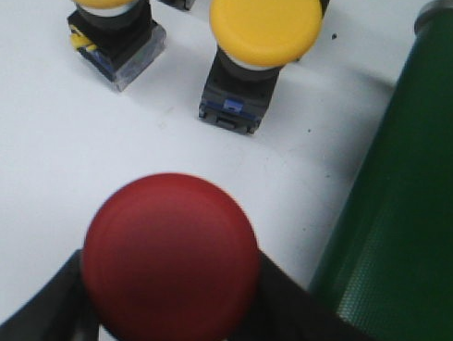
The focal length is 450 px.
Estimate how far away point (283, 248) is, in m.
0.212
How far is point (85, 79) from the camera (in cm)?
23.3
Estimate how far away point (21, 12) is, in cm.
24.2
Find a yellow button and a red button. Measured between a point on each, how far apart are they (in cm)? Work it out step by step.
Yellow button: pixel (265, 16), depth ~ 15.5 cm
Red button: pixel (171, 258), depth ~ 9.8 cm
Difference across the image ~ 7.9 cm
Depth difference = 15.5 - 9.8 = 5.7 cm
Total distance = sqrt(difference across the image**2 + depth difference**2) = sqrt(7.9**2 + 5.7**2) = 9.7 cm
